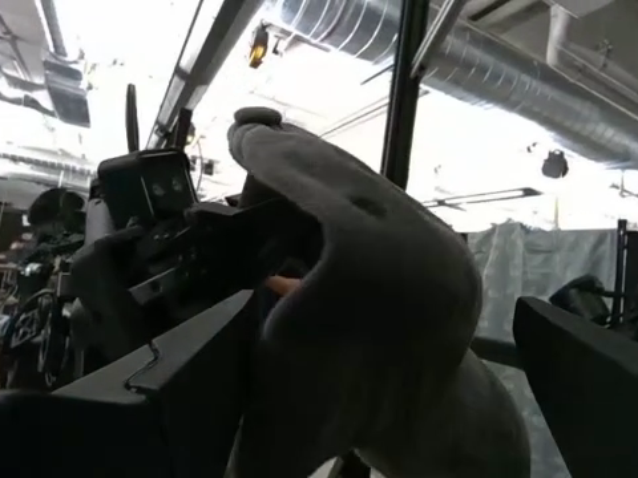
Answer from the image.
The straight-line distance between the surface at [560, 264] and the surface at [597, 73] is 114.7 cm.
In this image, the depth of the surface at [318, 343] is roughly 10.2 cm.
The z-distance from the camera to the surface at [161, 299] is 22.7 cm.
The estimated distance from the surface at [318, 343] to the surface at [601, 255] is 225.2 cm.
The camera sees the surface at [323, 206] at a depth of 11.4 cm.
From where the picture was taken, the surface at [560, 264] is about 210.1 cm away.
Of the surface at [601, 255] and the surface at [597, 73], the one with the larger depth is the surface at [597, 73].
In this image, the depth of the surface at [311, 348] is roughly 10.2 cm.
